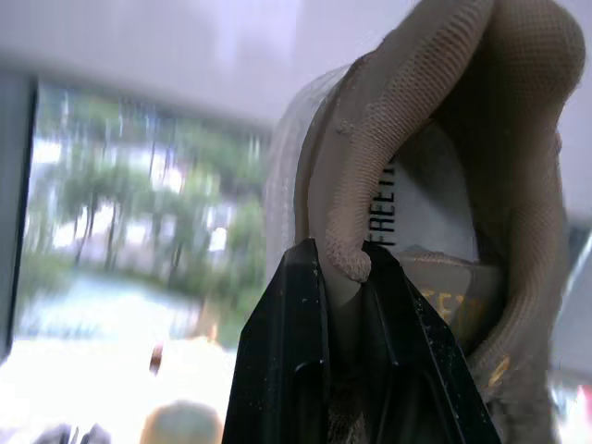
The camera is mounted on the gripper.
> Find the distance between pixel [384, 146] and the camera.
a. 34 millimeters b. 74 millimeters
b
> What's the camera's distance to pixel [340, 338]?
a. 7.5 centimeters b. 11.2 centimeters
a
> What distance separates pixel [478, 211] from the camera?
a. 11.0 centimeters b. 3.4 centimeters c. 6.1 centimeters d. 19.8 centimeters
a
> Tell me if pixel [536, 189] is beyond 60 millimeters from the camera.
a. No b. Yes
b
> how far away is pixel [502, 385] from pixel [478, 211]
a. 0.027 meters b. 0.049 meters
b
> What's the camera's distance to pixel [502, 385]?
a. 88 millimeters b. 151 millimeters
a
